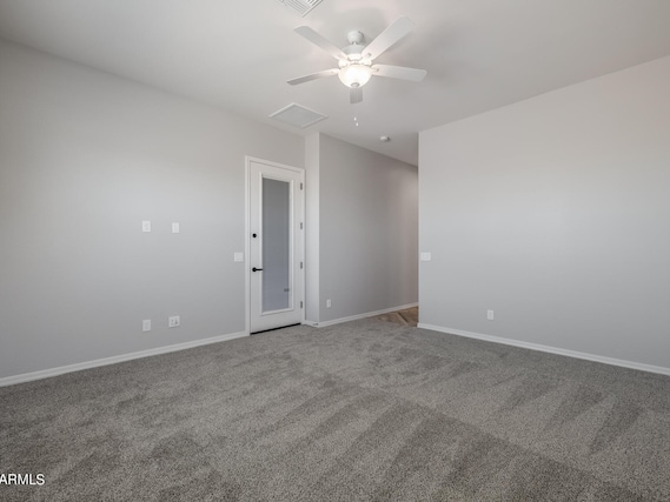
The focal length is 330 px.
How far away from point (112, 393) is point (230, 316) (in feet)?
5.43

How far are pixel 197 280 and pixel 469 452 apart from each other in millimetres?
3244

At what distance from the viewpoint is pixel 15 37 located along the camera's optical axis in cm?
272

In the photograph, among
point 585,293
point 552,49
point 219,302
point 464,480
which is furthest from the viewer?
point 219,302

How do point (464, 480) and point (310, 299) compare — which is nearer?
point (464, 480)

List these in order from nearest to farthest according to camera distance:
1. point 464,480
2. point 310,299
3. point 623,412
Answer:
point 464,480
point 623,412
point 310,299

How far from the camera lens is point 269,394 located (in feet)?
8.33

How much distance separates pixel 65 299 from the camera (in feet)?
9.82

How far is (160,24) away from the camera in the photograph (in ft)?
8.34

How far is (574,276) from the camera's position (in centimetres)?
342

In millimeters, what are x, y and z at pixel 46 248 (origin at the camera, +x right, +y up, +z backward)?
(-2542, 21, -2904)

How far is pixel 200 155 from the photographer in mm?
3893

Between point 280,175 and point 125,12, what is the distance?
2.51 meters

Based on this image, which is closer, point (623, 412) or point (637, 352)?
point (623, 412)

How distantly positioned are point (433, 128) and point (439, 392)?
11.6 ft

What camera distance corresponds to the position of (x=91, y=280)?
3.13m

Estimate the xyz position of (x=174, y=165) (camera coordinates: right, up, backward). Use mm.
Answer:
(-1798, 967, -3683)

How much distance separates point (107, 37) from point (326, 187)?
297 centimetres

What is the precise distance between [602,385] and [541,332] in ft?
3.23

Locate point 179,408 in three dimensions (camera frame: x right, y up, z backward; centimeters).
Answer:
(-110, -112, -232)

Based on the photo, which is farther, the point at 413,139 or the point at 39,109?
the point at 413,139

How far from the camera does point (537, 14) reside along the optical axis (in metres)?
2.40

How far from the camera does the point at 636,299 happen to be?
121 inches
